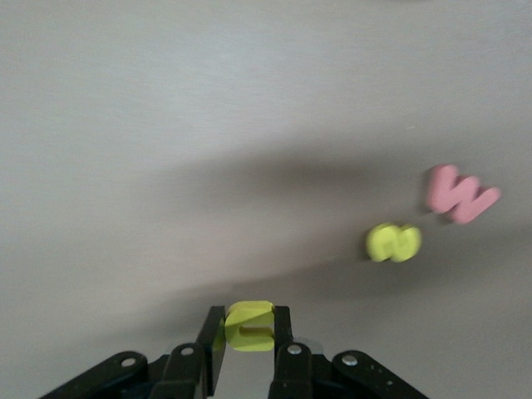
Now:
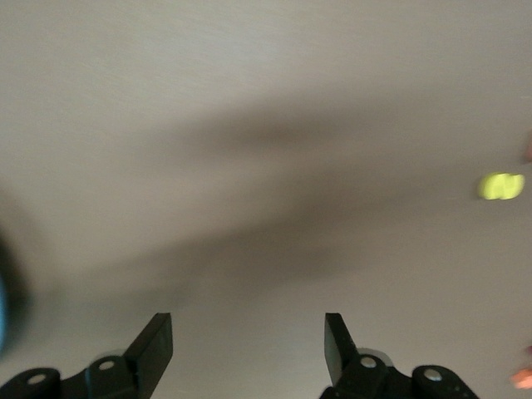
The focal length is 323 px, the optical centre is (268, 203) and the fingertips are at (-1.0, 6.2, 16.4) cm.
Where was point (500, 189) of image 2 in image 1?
[390, 248]
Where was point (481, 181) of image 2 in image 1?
[368, 235]
